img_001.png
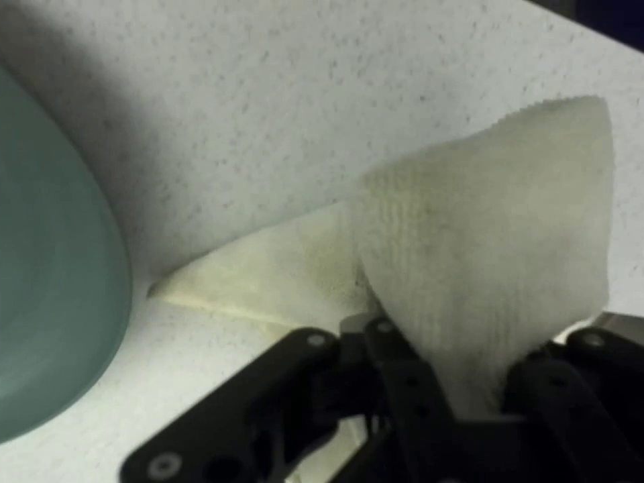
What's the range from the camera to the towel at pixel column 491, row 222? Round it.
12 cm
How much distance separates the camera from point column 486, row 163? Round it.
13 cm
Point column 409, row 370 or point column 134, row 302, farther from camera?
point column 134, row 302
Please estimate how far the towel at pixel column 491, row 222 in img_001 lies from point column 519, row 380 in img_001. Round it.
4 cm
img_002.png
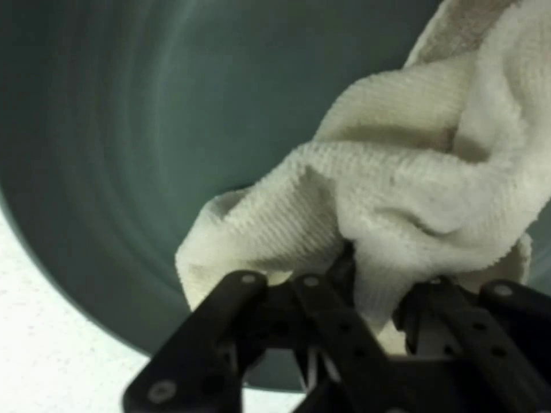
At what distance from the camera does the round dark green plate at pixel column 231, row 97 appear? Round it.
15 cm
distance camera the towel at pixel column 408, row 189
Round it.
12 cm
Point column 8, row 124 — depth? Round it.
12 cm
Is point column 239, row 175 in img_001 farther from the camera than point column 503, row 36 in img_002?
yes
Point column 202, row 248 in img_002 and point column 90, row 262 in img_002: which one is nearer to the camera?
point column 202, row 248 in img_002
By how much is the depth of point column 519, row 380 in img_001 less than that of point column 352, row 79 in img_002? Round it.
5 cm
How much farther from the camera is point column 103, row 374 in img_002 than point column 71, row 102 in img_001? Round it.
6 cm
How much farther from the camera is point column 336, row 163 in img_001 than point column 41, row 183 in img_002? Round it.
9 cm
